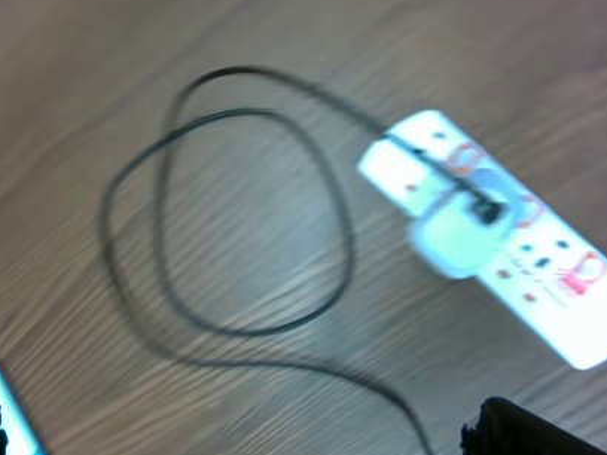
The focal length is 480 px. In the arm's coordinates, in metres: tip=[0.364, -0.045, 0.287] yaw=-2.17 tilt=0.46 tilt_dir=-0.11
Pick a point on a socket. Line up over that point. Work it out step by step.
Socket: at (551, 275)
Spot straight below the gripper: (331, 279)
Gap right in the picture ≈ 0.146 m
Gap up in the picture ≈ 0.010 m
Picture right, in the arm's axes = (cos(yaw), sin(yaw)) = (cos(-2.17), sin(-2.17)) = (-0.564, -0.826)
Picture up, in the arm's axes = (-sin(yaw), cos(yaw)) = (0.826, -0.564)
Move = gap right · picture right + gap up · picture up = 0.146 · (-0.564, -0.826) + 0.010 · (0.826, -0.564) = (-0.074, -0.126) m
Goal = tip + move = (0.364, -0.045) + (-0.074, -0.126) = (0.290, -0.171) m
Length of the move = √((-0.074)² + (-0.126)²) = 0.146 m
Lined up before the move (within 0.02 m)? 0.146 ≥ 0.02, so no
